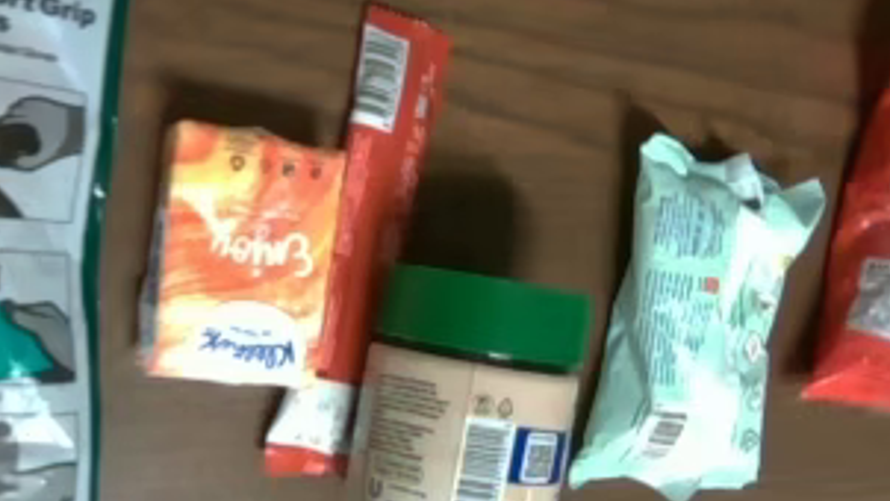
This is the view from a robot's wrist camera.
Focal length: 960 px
required jaw opening for the orange box (cm):
5.2
est. length of the orange box (cm):
7.4
